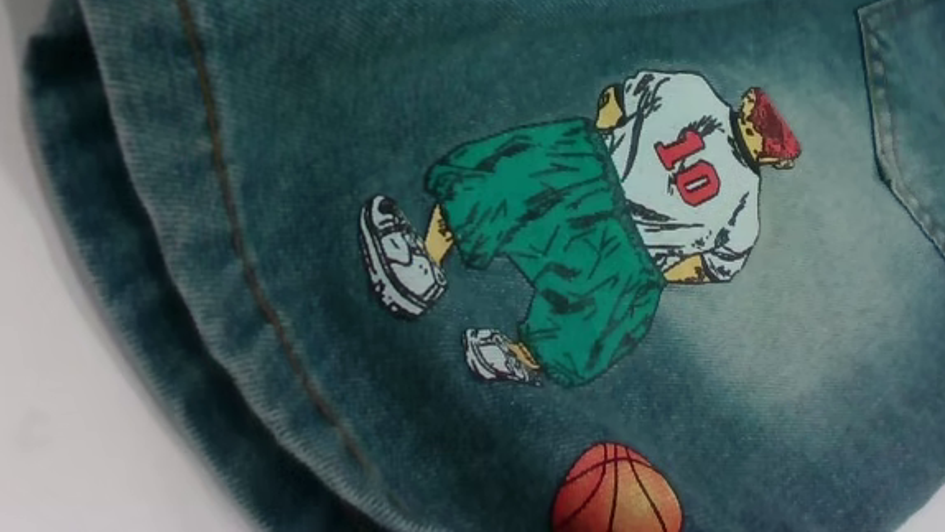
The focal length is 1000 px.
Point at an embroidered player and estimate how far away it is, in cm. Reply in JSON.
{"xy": [636, 201], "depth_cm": 25.0}
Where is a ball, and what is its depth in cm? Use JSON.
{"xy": [613, 491], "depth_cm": 21.0}
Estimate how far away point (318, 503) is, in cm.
17.2
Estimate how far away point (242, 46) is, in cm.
17.7
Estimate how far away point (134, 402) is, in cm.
16.1
